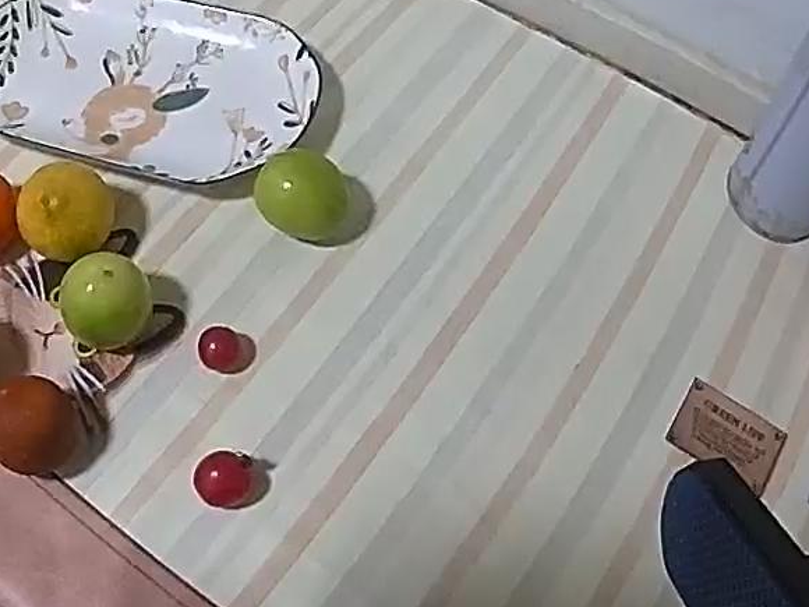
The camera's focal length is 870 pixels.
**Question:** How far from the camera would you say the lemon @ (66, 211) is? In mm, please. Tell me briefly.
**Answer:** From where the picture was taken, the lemon @ (66, 211) is about 499 mm away.

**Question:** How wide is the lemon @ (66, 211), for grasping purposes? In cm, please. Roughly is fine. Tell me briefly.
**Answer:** The real width of the lemon @ (66, 211) is roughly 6 cm.

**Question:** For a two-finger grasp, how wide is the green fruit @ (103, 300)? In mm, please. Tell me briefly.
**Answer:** The breadth of the green fruit @ (103, 300) is about 55 mm.

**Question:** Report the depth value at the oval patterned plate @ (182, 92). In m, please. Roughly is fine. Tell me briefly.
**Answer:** The depth of the oval patterned plate @ (182, 92) is 0.61 m.

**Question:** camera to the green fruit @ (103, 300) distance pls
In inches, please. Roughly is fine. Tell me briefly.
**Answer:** From where the picture was taken, the green fruit @ (103, 300) is about 19 in away.

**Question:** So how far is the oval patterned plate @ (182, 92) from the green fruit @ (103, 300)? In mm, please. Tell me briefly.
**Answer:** The oval patterned plate @ (182, 92) and the green fruit @ (103, 300) sit about 192 mm from each other.

